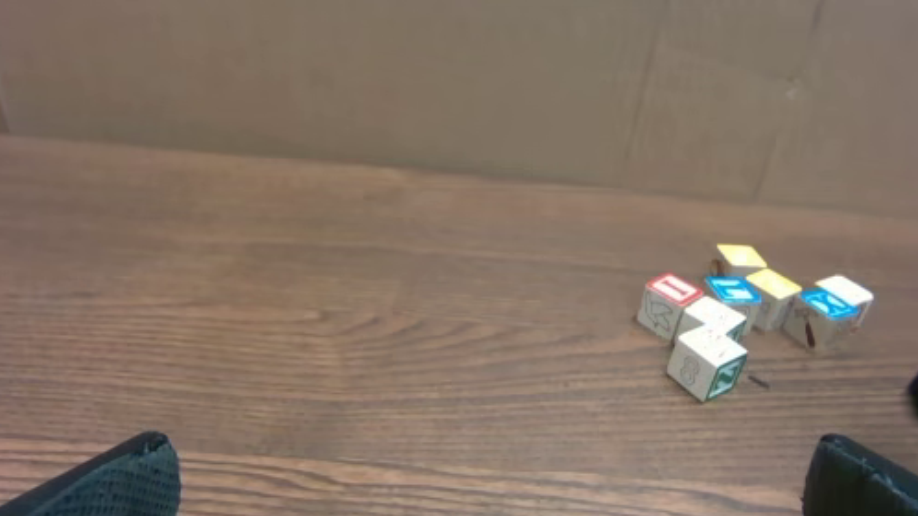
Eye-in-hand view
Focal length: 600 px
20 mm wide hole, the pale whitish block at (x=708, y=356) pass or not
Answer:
No.
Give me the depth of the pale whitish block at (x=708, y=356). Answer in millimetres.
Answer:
349 mm.
